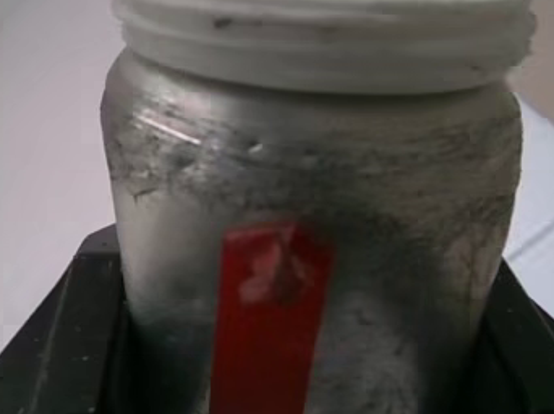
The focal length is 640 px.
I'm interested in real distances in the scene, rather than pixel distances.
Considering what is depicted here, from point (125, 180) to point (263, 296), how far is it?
0.018 m

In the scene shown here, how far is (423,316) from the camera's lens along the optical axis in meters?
0.063

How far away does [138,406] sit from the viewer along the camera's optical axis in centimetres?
7.4

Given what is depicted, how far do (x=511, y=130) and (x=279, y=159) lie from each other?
0.080 feet

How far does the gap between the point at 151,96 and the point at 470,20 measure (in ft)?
0.097

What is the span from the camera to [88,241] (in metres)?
0.080

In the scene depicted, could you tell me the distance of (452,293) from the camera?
2.53 inches

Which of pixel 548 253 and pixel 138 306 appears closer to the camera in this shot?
pixel 138 306

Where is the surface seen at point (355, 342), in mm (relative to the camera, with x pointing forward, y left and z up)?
(62, -7, -13)

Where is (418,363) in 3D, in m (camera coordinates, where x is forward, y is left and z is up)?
(0.066, -0.014, -0.016)

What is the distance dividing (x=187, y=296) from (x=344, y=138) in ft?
0.071

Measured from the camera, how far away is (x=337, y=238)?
0.191 feet

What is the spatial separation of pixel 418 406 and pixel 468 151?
0.029 metres

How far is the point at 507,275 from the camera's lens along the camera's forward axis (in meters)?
0.081

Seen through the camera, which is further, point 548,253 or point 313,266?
point 548,253

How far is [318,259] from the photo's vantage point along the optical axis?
0.058 metres

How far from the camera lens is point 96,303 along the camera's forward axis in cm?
7.0

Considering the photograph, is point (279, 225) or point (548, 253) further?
point (548, 253)

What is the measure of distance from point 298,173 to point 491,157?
0.019 metres

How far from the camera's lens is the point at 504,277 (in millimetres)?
80

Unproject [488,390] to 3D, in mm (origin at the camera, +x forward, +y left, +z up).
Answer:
(71, -23, -20)
